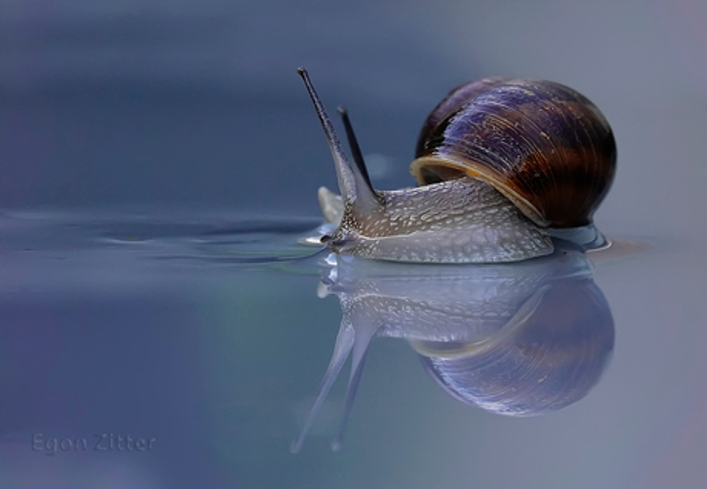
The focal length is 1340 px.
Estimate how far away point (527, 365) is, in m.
0.152
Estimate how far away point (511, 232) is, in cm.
19.6
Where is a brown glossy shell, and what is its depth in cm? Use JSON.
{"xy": [523, 146], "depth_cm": 19.7}
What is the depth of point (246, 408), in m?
0.142
